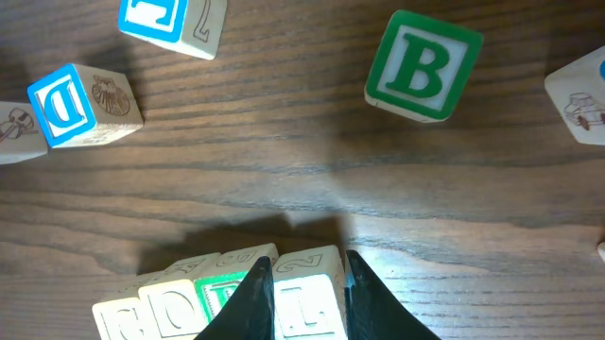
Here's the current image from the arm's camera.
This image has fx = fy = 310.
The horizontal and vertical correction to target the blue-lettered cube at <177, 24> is 48 mm to the left and 73 mm up.
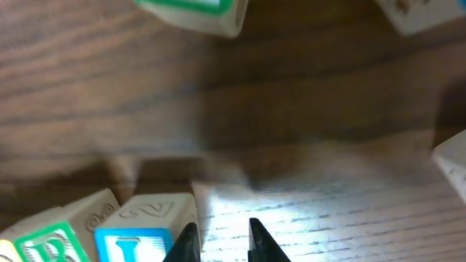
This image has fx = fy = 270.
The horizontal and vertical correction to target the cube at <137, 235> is 27 mm to the left and 6 mm up.
